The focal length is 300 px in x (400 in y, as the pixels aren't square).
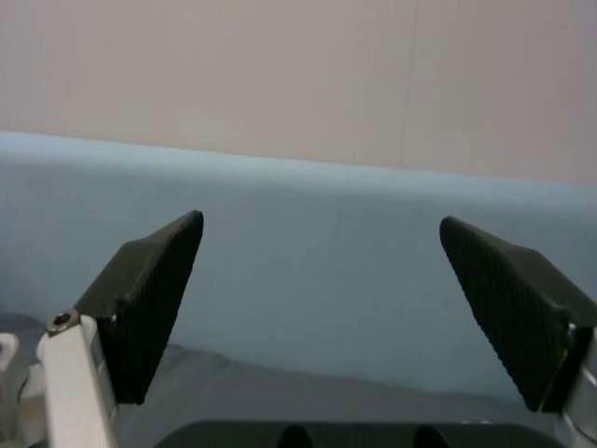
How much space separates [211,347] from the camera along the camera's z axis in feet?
2.554

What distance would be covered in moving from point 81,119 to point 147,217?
28.4 centimetres

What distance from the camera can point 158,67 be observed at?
2.356ft

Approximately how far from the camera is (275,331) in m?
0.746

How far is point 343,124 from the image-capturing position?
2.270 feet

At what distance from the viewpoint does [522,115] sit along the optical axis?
0.635 metres

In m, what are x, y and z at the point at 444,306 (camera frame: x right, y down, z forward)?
(0.329, 0.134, 0.667)

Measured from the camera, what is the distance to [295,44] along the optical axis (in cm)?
66.4

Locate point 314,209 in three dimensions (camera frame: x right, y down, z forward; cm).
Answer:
(4.0, -2.6, 65.7)

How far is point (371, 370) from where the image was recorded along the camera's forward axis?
0.731 m

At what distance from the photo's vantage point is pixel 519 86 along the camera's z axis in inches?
24.56

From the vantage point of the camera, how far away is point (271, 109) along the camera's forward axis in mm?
705

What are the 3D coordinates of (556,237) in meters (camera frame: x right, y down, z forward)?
(0.519, 0.018, 0.597)

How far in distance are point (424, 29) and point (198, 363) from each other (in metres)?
0.728

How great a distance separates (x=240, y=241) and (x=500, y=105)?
608 mm

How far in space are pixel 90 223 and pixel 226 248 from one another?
0.358 m

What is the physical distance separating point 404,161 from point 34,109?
3.131 feet

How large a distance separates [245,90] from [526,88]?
602mm
